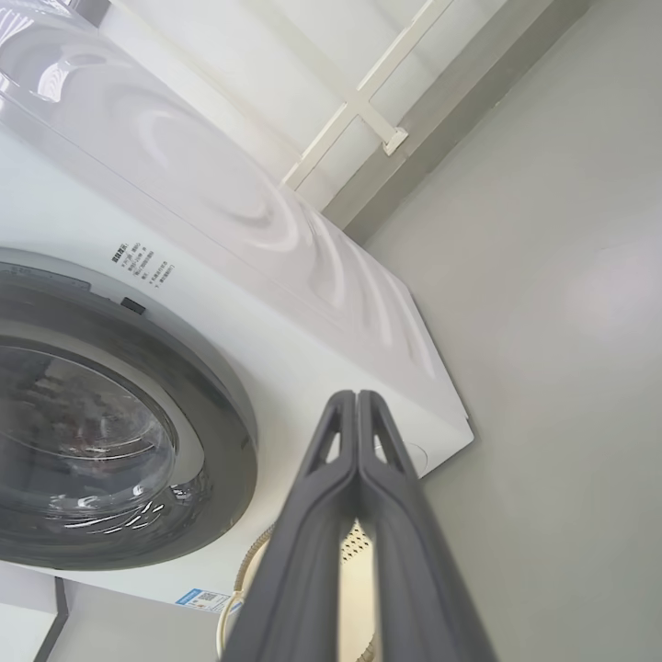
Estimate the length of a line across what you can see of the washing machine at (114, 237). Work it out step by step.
Actual span ≈ 81.9 cm
Opposite edges: (114, 46), (114, 588)
Span in the image = 588 - 46 = 542 px
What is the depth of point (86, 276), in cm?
40.2
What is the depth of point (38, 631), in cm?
170.3
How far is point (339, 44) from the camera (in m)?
1.17
